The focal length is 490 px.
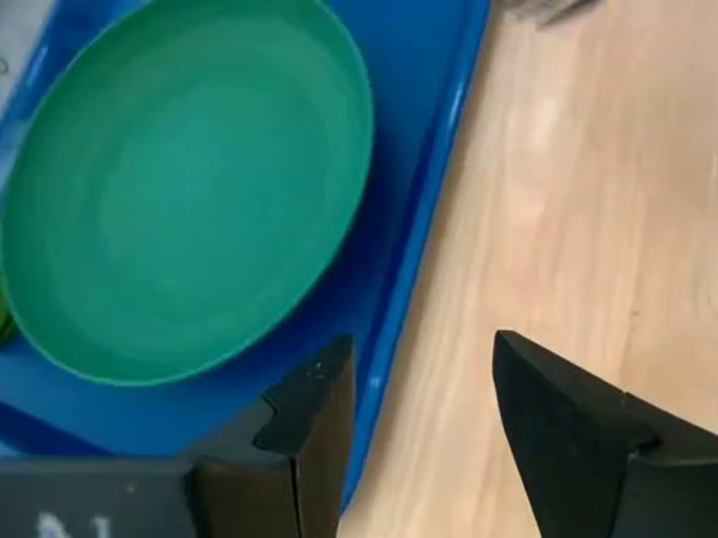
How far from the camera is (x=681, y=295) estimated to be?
0.682ft

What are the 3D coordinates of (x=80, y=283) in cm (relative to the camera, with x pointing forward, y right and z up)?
(31.3, -17.6, -0.9)

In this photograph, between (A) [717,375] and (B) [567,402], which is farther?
(A) [717,375]

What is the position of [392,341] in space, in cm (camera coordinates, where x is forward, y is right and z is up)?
(23.1, 1.6, -3.5)

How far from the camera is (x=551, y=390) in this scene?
7.4cm

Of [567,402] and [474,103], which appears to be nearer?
[567,402]

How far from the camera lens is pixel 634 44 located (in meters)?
0.249

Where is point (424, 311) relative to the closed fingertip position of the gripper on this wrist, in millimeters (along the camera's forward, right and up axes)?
(140, 19, -2)

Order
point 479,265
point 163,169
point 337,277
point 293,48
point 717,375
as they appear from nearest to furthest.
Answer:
1. point 717,375
2. point 479,265
3. point 337,277
4. point 293,48
5. point 163,169

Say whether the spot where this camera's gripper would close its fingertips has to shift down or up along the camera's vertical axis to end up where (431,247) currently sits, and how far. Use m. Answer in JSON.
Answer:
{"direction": "up", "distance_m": 0.032}

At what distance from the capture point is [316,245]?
0.265m

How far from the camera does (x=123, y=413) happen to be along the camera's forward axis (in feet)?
0.963

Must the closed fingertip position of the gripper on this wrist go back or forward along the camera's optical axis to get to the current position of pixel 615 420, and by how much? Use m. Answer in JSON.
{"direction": "back", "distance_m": 0.046}

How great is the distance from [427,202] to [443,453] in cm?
12.2

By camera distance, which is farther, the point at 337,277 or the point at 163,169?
the point at 163,169

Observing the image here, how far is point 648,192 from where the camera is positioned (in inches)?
8.88

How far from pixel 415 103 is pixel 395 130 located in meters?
0.020

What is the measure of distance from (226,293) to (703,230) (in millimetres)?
247

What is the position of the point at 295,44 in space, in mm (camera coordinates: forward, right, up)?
(299, -38, 138)

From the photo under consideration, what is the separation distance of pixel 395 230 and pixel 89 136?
0.228 metres

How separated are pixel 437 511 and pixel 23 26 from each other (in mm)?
2701

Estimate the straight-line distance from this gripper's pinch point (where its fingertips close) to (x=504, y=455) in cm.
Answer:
13.4

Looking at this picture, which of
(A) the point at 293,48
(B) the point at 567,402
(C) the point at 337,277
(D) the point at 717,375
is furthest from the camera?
(A) the point at 293,48

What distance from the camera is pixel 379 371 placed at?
230 millimetres

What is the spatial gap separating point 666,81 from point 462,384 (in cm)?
18.4

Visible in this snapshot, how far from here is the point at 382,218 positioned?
0.271m

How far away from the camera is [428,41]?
294 mm
